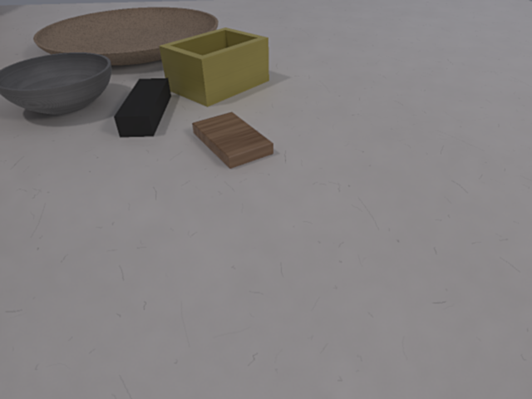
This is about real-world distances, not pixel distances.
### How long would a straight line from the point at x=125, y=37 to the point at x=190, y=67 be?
About 28.8 cm.

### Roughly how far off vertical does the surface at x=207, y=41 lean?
About 0°.

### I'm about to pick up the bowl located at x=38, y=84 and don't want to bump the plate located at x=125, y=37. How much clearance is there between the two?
About 3.1 cm.

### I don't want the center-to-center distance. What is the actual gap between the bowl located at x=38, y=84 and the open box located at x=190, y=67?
About 5.3 cm.

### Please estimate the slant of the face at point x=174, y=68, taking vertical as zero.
About 0°.

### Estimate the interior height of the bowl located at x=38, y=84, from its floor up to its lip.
About 3.4 cm.

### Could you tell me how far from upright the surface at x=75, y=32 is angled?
About 61°.

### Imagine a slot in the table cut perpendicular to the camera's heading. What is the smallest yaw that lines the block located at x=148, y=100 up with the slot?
About 89°.

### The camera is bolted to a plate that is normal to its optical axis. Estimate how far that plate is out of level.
About 52°.

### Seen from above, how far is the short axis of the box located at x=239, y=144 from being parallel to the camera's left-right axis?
About 31°.

